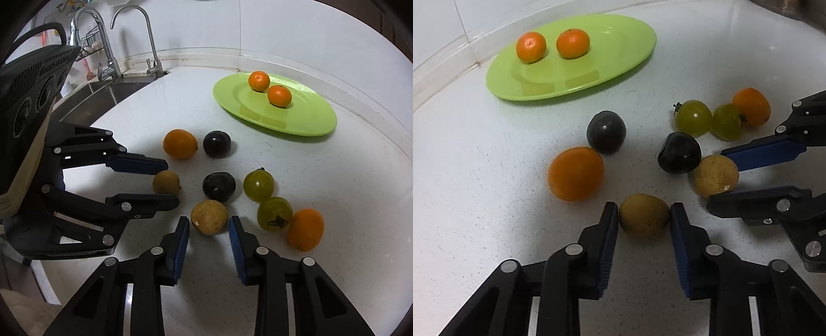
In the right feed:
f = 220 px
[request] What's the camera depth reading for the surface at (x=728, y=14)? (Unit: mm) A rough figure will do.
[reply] Roughly 332 millimetres.
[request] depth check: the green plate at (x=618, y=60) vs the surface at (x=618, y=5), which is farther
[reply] It's the surface at (x=618, y=5).
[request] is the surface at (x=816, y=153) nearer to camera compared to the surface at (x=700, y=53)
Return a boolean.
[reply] true
